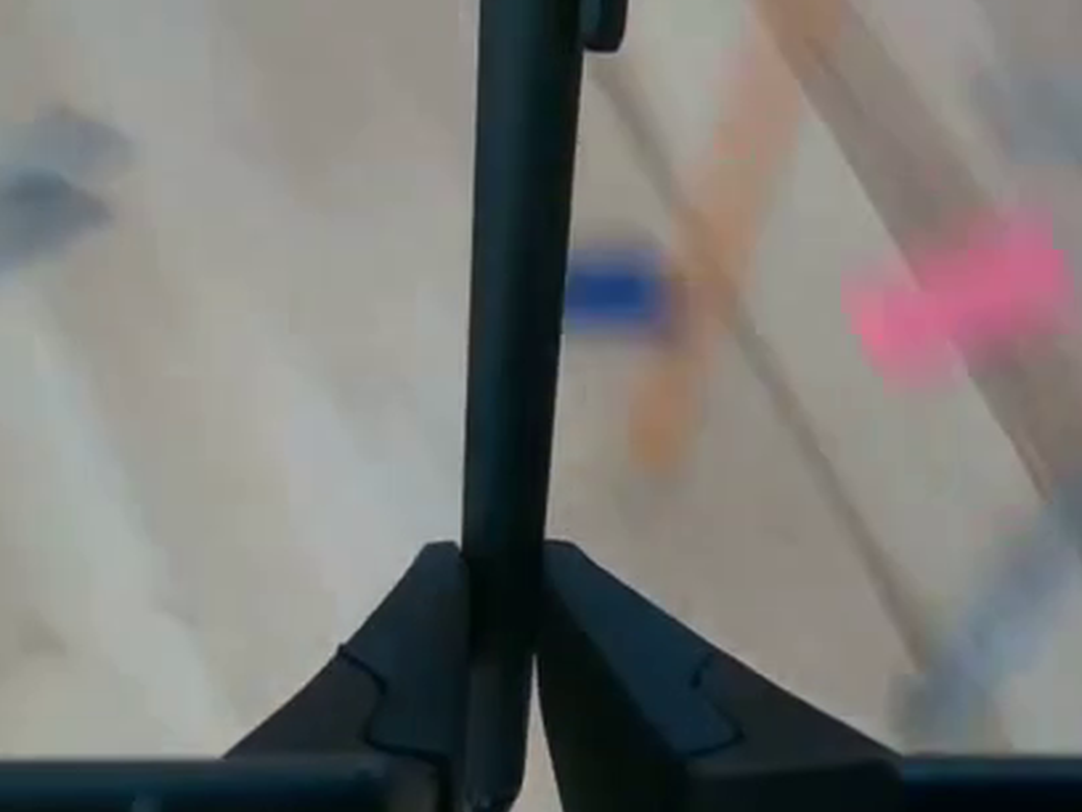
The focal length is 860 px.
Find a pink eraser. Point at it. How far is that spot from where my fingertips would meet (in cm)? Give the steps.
Where the fingertips would meet: pixel (502, 588), depth ≈ 11.0 cm
Pink eraser: pixel (985, 295), depth ≈ 22.2 cm
Ahead = object depth - fingertip depth = 22.2 - 11.0 = 11.2 cm
Right of the fingertips ≈ 13.7 cm
Down from the fingertips ≈ -5.6 cm
Straight-line distance = √(ahead² + right² + down²) = √(11.2² + 13.7² + (-5.6)²) = 18.6 cm
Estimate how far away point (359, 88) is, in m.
0.26
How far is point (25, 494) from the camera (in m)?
0.29
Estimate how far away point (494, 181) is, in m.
0.08
